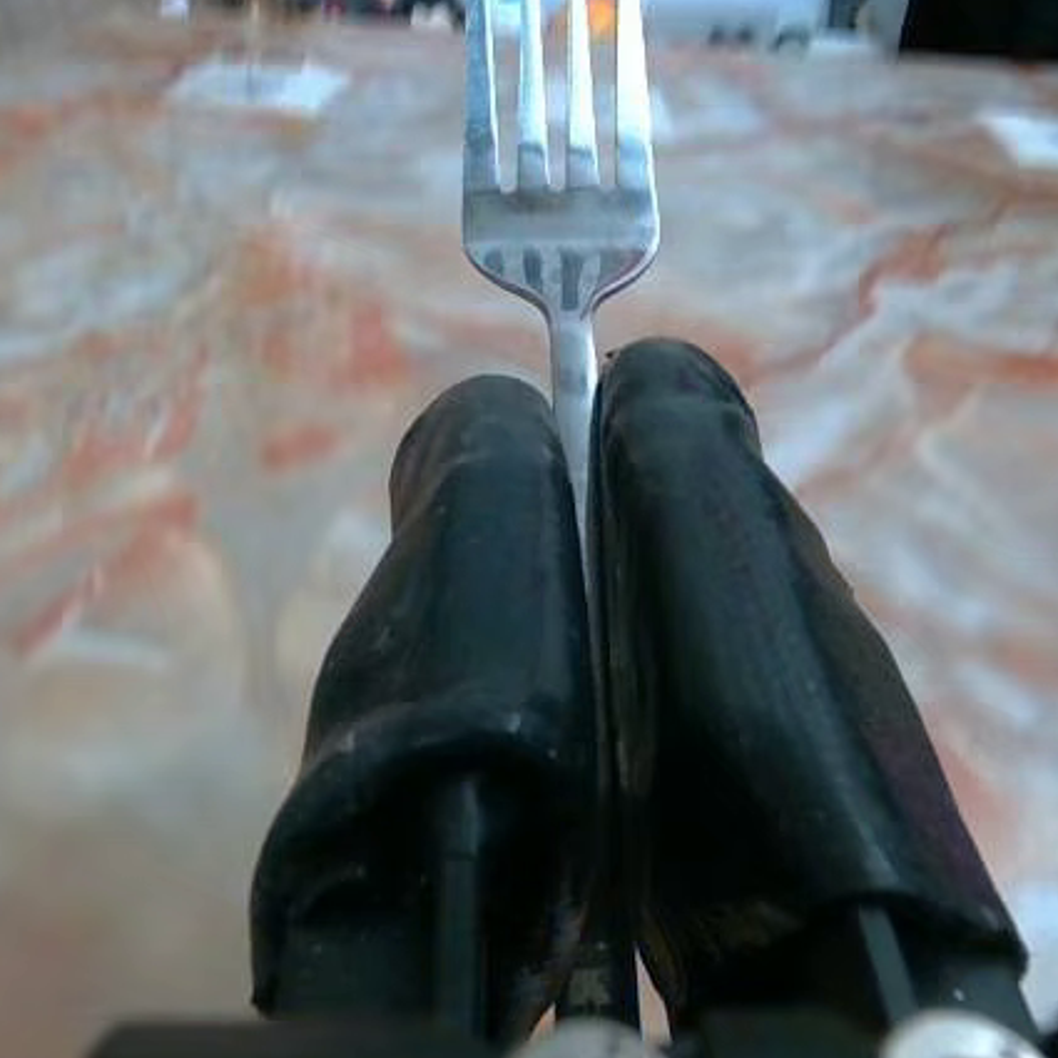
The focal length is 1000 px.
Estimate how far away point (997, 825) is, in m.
0.208
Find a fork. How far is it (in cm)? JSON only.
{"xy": [558, 247], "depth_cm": 11.9}
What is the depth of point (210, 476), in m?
0.297
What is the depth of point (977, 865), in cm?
6.8
